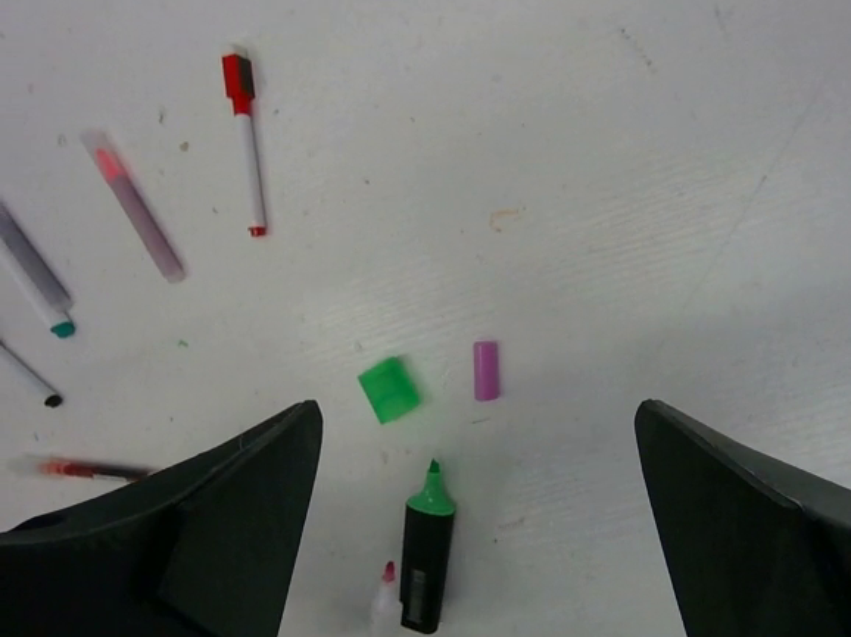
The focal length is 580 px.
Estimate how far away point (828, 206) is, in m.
0.254
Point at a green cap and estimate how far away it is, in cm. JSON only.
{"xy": [387, 390], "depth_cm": 31.7}
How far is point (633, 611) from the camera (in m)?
0.293
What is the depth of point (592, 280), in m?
0.288
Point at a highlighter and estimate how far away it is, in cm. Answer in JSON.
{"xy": [424, 567], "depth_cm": 31.3}
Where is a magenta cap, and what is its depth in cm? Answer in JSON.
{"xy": [486, 369], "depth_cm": 30.2}
